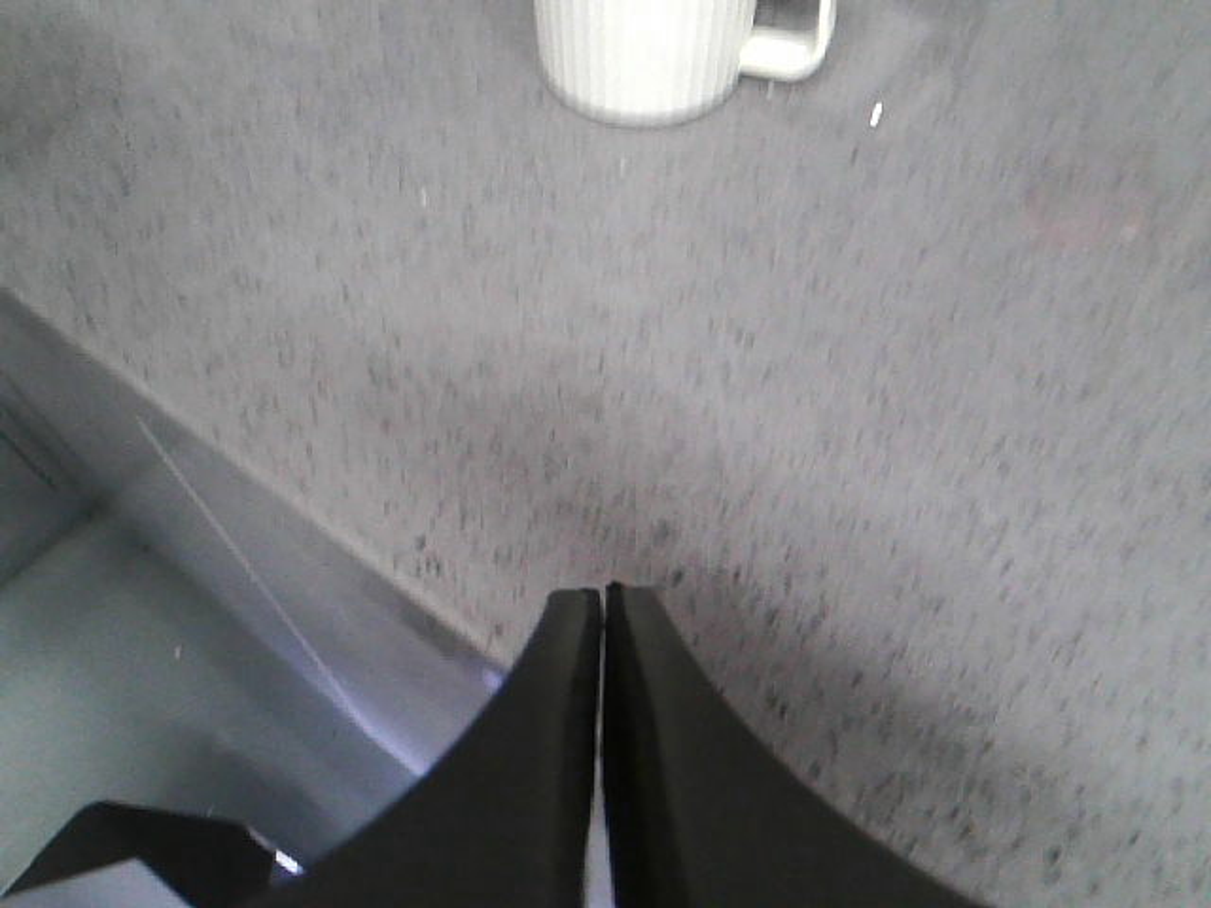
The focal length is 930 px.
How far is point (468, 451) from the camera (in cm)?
25.8
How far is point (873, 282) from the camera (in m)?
0.291
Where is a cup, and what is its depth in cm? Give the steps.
Position in the image: (625, 61)
Opposite edges: (542, 62), (822, 62)
Size in pixels = 822 − 542 = 280 px
Actual size ≈ 9.9 cm
Depth = focal length × actual size ÷ size in pixels = 930 × 9.9 ÷ 280 = 32.9 cm
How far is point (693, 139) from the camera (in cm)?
32.8
